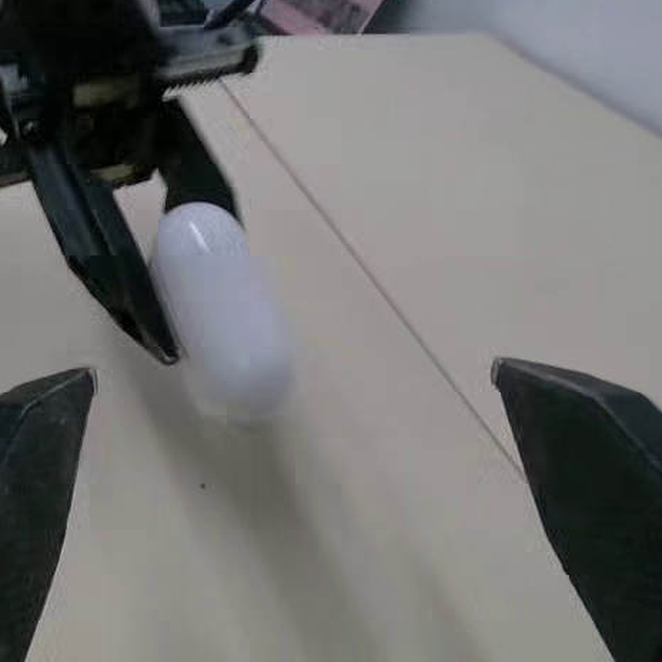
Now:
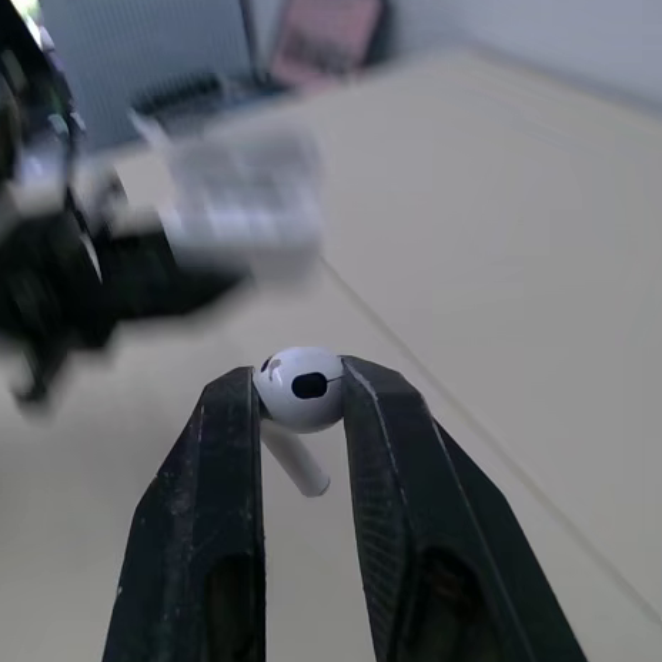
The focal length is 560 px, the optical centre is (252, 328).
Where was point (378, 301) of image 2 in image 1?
[400, 290]
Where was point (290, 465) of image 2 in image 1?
on the gripper
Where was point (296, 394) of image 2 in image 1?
moved
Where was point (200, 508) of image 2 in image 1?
on the gripper
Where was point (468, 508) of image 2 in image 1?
on the gripper
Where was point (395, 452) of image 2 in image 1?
on the gripper
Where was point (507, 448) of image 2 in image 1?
hidden
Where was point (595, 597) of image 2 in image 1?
out of view
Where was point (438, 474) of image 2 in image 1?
on the gripper
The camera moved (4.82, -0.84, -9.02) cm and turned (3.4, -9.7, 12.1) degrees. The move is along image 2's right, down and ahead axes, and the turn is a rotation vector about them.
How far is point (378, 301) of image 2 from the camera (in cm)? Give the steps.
Match in image 1: (400, 290)
Lens distortion: small
With the camera's turn undone = (400, 290) rotated by (-3.4, 9.7, -12.1) degrees = (497, 280)
Parallax in x = 497 - 378 = 119 px
Pixels from centre = 497 - 252 = 245 px
Depth = (focal length · move right - pixels from centre · move ahead) / parallax = (560 · 4.82 - 245 · (-9.02)) / 119 = (2699.2 - (-2209.9)) / 119 = 4909.1 / 119 = 41.3 cm
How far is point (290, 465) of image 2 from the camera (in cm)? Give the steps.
Match in image 1: it moves with the camera, so can't triangulate
Estimated depth ≈ 12.1 cm
